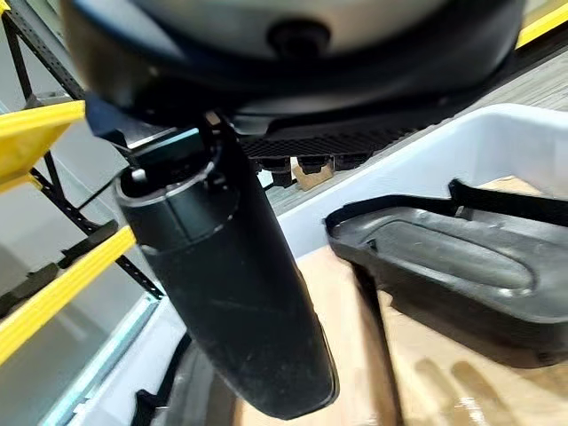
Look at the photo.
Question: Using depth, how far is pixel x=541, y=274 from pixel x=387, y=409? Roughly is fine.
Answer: 17cm

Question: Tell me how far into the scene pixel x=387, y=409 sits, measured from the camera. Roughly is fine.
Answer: 23cm

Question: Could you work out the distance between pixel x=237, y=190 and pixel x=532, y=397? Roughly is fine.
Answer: 25cm

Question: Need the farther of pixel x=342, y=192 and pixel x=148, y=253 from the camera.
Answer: pixel x=342, y=192

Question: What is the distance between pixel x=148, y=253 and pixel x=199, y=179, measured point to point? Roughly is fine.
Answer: 2cm

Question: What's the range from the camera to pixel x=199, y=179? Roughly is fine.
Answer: 6cm

